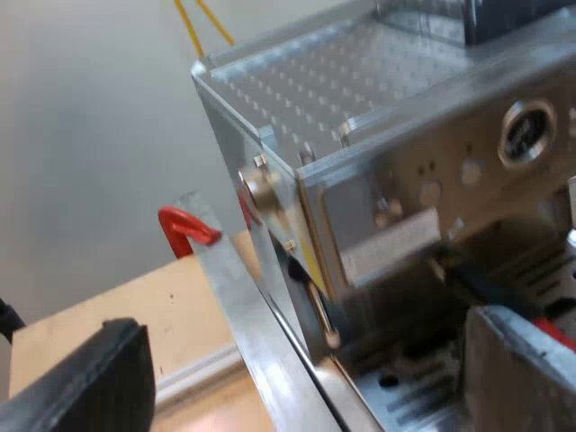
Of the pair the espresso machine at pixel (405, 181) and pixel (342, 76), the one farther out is pixel (342, 76).
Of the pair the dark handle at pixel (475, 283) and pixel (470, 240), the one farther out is pixel (470, 240).
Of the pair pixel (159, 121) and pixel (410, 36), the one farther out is pixel (159, 121).
